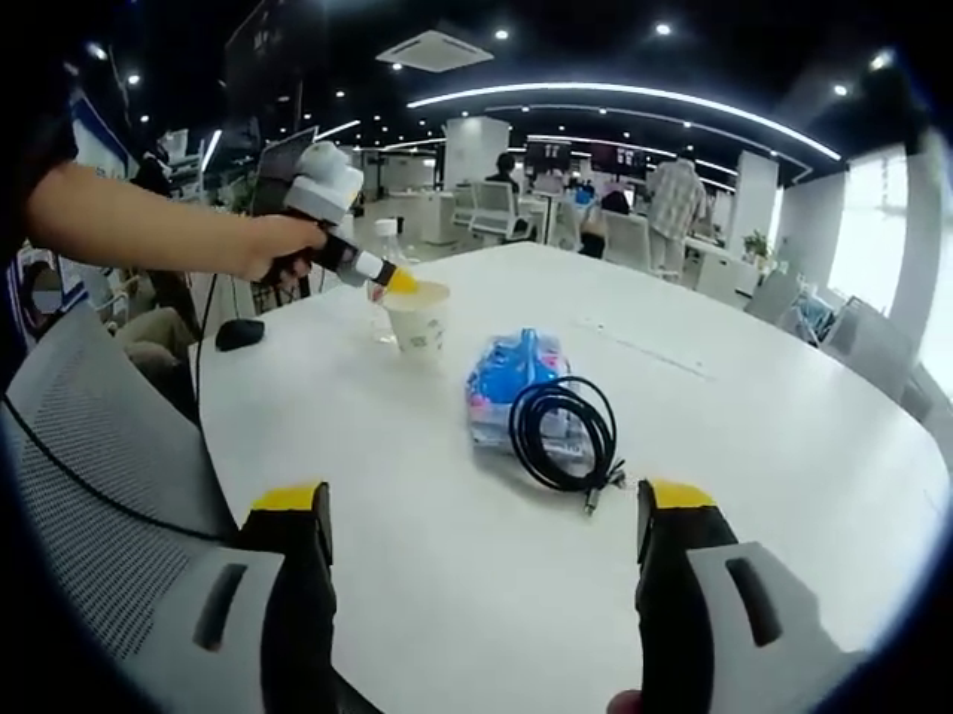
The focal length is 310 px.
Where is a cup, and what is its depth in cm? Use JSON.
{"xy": [419, 313], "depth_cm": 37.3}
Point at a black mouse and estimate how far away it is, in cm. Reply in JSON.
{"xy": [236, 333], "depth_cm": 40.5}
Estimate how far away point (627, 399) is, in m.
0.375
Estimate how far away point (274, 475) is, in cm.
23.3
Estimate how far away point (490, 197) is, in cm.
275.3
